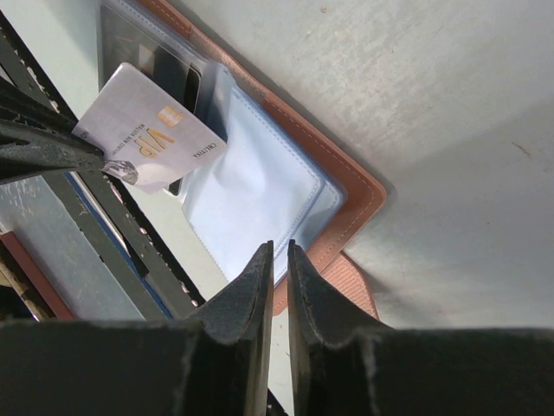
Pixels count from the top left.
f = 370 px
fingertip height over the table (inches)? around 0.9 in
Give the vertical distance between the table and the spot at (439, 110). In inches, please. around 0.0 in
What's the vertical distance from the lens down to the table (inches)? around 4.4 in
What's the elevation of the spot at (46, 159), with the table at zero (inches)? around 2.0 in
